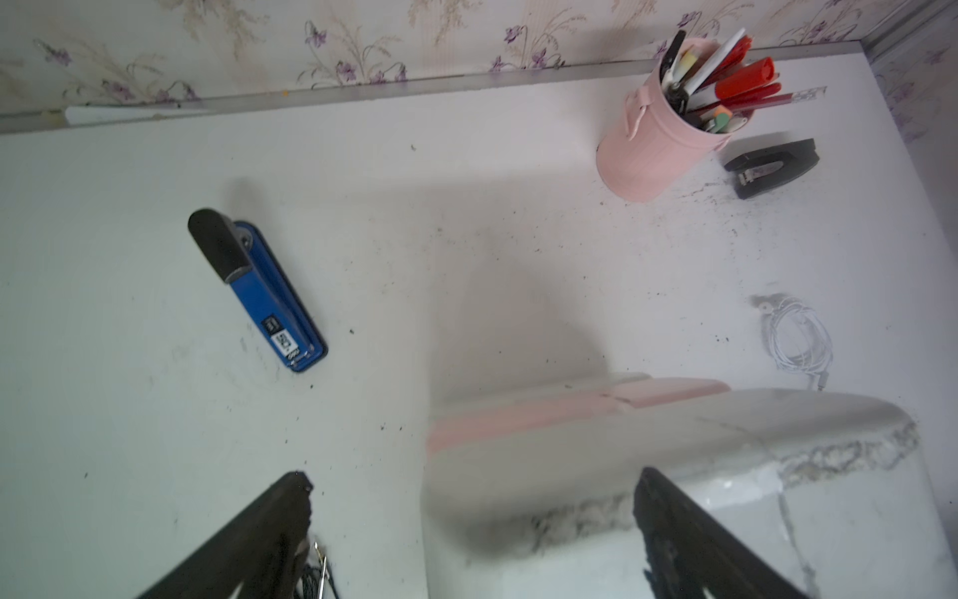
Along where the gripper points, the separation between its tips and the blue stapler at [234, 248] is 209 mm.
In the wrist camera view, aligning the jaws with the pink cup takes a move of 170 mm right and 61 mm up.
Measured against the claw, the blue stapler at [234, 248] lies left.
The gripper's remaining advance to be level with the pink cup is 284 mm.
